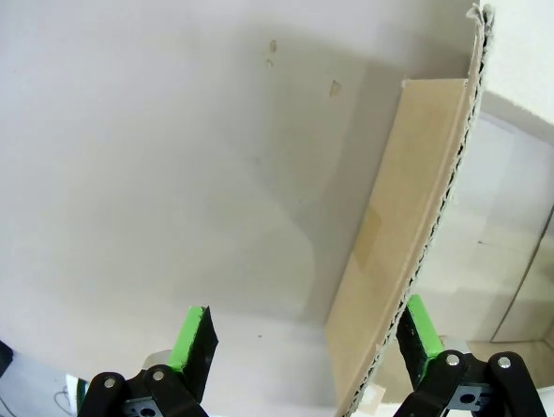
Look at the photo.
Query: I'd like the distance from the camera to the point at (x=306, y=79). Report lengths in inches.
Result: 10.0in.
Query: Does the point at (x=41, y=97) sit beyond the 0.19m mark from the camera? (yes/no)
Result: Yes.
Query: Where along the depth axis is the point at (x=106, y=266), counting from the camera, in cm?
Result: 30.9cm.
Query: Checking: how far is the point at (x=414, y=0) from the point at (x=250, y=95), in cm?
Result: 16.2cm.
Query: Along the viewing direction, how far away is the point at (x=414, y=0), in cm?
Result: 23.1cm.
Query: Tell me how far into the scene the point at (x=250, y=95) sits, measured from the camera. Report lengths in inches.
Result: 10.2in.
